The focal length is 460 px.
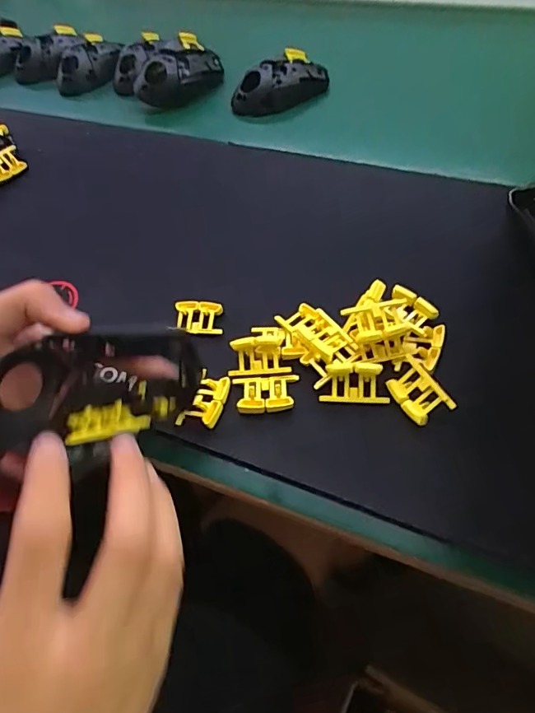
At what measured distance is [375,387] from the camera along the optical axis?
30.3 centimetres

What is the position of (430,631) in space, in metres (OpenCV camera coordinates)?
(0.215, 0.362, 0.612)

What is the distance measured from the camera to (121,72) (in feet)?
1.855

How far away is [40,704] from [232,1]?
845 millimetres

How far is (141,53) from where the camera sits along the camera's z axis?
0.555 meters

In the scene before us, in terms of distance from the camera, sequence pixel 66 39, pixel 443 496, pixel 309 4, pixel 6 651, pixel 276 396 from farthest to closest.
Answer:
1. pixel 309 4
2. pixel 66 39
3. pixel 276 396
4. pixel 443 496
5. pixel 6 651

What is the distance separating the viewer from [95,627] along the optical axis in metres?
0.187

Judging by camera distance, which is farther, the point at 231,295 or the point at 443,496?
the point at 231,295

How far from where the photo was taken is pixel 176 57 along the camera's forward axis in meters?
0.536

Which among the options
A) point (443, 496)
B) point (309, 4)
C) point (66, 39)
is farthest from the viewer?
point (309, 4)

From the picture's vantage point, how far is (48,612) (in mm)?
181

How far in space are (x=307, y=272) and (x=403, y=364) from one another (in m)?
0.282

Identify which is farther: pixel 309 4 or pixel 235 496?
pixel 309 4

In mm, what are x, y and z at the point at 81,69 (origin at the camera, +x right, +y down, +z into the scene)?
(-239, -370, 599)

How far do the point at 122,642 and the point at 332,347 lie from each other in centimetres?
20.6

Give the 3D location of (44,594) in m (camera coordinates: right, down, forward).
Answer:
(-0.087, 0.092, 0.181)

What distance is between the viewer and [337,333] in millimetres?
322

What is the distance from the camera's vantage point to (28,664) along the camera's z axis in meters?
0.179

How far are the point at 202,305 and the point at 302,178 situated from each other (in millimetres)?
196

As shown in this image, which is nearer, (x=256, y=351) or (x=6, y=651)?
(x=6, y=651)

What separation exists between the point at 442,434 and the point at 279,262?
13.23 inches

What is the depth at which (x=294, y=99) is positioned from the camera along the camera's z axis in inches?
20.68

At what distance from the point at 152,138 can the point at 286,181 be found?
0.153 meters
